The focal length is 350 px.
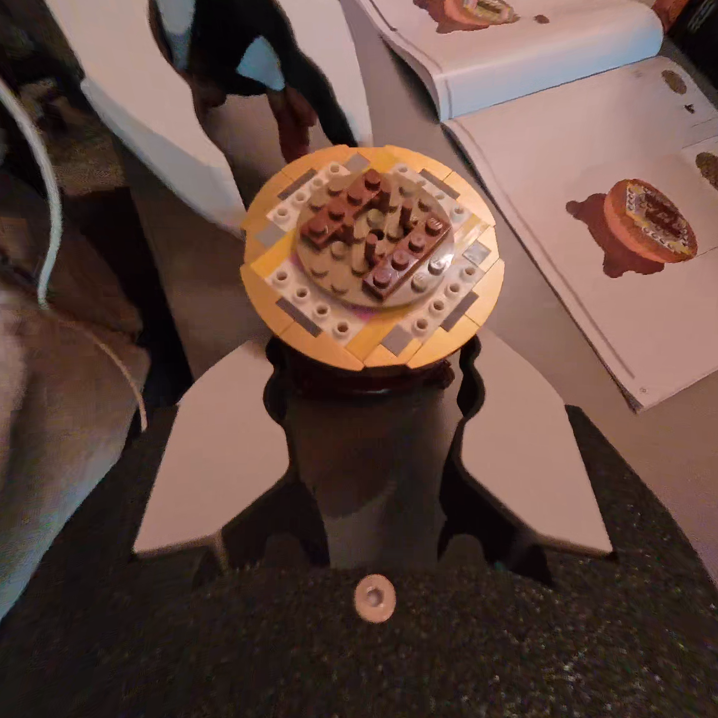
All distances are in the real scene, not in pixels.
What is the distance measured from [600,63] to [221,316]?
0.30m

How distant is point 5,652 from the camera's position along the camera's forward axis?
0.164 feet

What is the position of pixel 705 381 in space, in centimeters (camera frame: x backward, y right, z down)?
(-16.3, 17.1, 1.1)

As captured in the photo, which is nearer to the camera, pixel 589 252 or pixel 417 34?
pixel 589 252

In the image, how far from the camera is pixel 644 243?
0.19 m

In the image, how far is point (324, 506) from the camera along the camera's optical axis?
5.71 inches

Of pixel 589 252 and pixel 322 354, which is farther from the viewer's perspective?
pixel 589 252

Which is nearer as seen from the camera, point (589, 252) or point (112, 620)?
point (112, 620)

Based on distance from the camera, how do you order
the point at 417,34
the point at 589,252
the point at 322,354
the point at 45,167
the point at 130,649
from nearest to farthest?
the point at 130,649 < the point at 322,354 < the point at 45,167 < the point at 589,252 < the point at 417,34

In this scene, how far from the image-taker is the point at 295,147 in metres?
0.17

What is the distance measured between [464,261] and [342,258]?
1.52 inches

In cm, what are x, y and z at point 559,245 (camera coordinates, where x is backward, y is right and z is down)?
(-18.6, 11.0, -6.2)

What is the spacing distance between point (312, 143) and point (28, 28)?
0.433 ft

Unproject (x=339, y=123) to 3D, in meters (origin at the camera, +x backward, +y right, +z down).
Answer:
(-0.123, -0.007, -0.083)

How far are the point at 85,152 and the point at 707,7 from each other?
1.20m

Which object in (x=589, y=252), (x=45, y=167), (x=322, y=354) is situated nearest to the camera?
(x=322, y=354)

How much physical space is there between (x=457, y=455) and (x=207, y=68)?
0.609 feet

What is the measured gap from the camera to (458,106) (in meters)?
0.21

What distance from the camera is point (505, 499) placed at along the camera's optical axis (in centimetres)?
6.5

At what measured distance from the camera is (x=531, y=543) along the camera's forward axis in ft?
0.19

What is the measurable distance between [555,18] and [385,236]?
10.43 inches

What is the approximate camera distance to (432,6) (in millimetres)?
244

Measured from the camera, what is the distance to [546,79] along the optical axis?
0.22m
